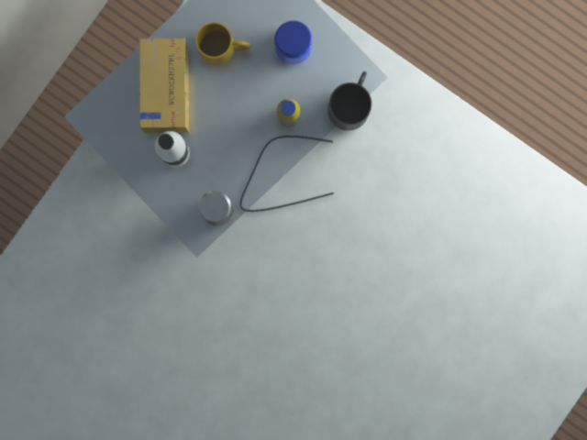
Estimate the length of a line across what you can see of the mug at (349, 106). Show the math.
Real size ≈ 10.1 cm
Edges: (345, 82), (354, 129)
Size in the image = √((354 - 345)² + (129 - 82)²) = 48 px
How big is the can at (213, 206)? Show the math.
Real size ≈ 7.0 cm
Edges: (203, 195), (227, 220)
Size in the image = √((227 - 203)² + (220 - 195)²) = 35 px
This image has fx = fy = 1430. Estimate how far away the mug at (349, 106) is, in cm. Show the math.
Depth = focal length · real size / size in the image = 1430 · 10.1 / 48 = 300.9 cm
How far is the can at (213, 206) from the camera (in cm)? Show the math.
Depth = focal length · real size / size in the image = 1430 · 7.0 / 35 = 286.0 cm
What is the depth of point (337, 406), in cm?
296.6
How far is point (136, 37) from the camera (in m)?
3.77
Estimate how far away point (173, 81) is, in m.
2.90
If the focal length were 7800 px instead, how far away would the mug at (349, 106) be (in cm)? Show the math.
Depth = focal length · real size / size in the image = 7800 · 10.1 / 48 = 1641.2 cm
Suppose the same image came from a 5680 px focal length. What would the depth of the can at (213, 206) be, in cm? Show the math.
Depth = focal length · real size / size in the image = 5680 · 7.0 / 35 = 1136.0 cm
